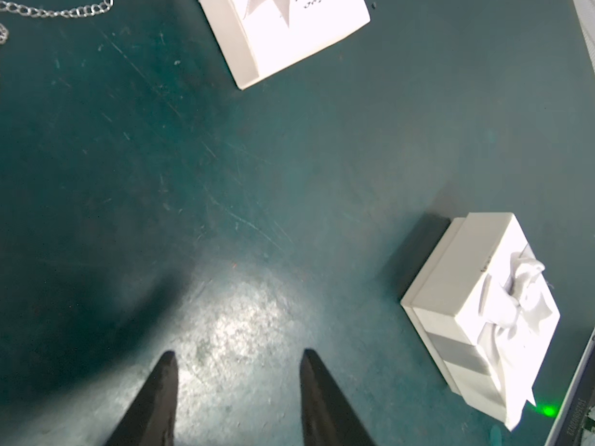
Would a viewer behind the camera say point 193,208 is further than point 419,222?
No

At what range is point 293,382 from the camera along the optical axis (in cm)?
15.8

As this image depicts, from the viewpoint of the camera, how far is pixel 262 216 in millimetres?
147

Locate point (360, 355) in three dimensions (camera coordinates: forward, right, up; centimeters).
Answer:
(18.5, 3.0, -6.4)

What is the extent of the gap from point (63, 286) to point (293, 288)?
0.096 meters

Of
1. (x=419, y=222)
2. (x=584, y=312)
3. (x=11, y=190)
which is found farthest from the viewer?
(x=584, y=312)

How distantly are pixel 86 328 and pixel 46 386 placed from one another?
0.020m

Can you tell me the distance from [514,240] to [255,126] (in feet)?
0.517

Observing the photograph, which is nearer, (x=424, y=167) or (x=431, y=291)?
(x=431, y=291)

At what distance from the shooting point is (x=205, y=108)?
0.423ft

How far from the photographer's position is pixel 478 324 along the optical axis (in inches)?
7.20

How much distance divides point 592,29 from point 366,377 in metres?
0.443

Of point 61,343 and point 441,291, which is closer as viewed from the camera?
point 61,343

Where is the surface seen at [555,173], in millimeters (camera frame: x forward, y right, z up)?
(322, 216, 42)

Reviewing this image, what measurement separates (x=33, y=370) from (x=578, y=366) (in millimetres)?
410

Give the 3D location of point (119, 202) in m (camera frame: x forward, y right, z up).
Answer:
(0.109, -0.066, 0.007)

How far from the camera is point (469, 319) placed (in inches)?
7.07

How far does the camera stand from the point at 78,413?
0.104m

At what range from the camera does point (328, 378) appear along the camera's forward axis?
0.089 m

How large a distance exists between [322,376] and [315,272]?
0.079 m

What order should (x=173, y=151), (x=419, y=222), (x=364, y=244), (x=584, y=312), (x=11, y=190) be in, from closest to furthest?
(x=11, y=190) → (x=173, y=151) → (x=364, y=244) → (x=419, y=222) → (x=584, y=312)

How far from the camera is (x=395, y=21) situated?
0.658 ft

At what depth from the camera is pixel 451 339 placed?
189 millimetres
